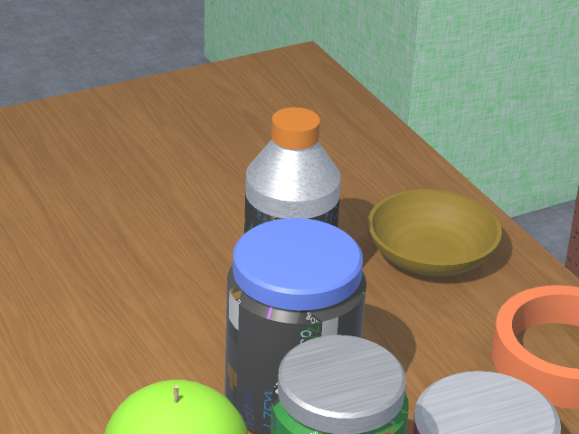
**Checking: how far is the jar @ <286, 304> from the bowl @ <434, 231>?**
10.4 inches

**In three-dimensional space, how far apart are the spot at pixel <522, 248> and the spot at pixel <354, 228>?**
4.7 inches

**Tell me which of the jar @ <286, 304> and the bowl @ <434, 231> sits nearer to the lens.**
the jar

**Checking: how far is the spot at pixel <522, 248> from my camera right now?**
43.1 inches

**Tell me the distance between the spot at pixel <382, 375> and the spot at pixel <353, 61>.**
69.8 inches

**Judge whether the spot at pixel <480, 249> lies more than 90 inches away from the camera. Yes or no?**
no

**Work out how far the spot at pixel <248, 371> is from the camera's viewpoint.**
35.2 inches

